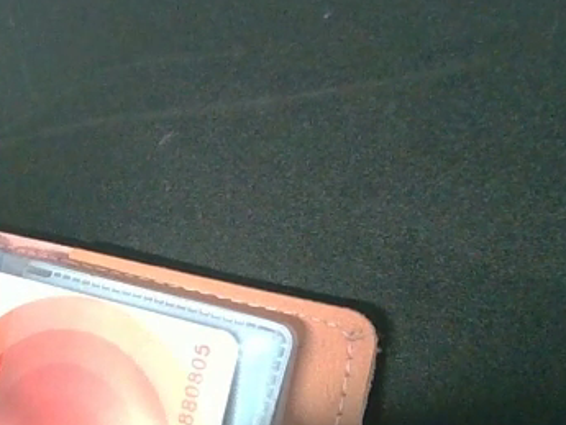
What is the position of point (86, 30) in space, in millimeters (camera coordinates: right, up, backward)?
(-40, 37, -131)

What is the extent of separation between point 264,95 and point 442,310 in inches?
1.84

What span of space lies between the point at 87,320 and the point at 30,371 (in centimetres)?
1.5

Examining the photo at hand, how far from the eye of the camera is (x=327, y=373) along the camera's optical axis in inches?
3.79

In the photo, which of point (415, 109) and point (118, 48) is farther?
point (118, 48)

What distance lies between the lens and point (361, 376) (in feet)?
0.314

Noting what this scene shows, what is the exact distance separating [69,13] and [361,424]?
10.0 centimetres

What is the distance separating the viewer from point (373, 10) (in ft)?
0.357

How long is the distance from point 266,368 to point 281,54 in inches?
2.10

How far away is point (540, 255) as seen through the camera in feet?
0.300

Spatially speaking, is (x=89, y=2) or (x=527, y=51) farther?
(x=89, y=2)

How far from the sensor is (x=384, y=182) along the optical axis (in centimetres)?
10.2

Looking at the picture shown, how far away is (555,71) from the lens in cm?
9.6

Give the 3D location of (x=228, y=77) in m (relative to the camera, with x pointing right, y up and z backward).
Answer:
(-0.010, 0.024, -0.116)

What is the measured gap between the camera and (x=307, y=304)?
101 mm

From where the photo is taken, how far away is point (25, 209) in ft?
0.417

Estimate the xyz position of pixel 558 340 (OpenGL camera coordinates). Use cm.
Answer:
(3.7, -1.7, -8.8)

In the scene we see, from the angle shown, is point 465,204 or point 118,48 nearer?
point 465,204

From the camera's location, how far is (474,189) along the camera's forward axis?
97 mm

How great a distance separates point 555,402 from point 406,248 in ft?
0.096

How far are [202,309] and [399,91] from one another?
0.047m
